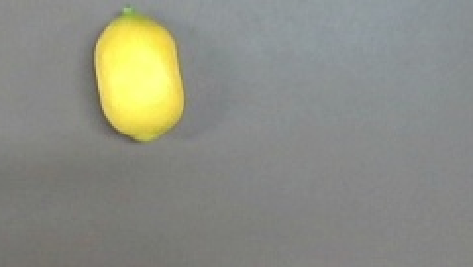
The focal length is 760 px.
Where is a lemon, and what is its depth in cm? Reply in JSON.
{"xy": [138, 67], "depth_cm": 51.0}
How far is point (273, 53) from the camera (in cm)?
56.3
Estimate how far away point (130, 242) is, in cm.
59.6
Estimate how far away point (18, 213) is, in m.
0.59
